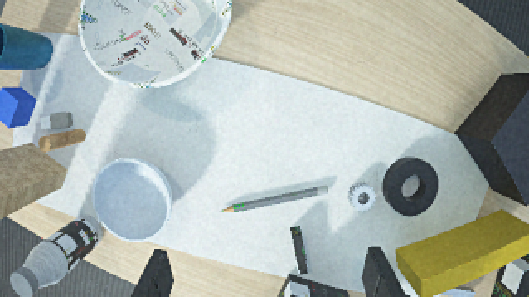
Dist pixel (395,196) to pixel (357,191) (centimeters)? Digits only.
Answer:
4.8
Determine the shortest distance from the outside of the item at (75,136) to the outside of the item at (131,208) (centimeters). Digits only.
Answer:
5.2
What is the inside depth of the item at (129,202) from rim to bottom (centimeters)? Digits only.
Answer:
3.9
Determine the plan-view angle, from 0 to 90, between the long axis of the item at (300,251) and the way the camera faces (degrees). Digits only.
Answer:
13
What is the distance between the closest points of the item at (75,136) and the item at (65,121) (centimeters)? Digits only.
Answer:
0.8
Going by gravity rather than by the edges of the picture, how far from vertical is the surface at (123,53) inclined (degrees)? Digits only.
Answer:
36
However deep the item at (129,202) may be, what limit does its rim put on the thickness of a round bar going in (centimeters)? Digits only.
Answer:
9.0
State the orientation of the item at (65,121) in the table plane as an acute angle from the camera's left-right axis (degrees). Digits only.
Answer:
2
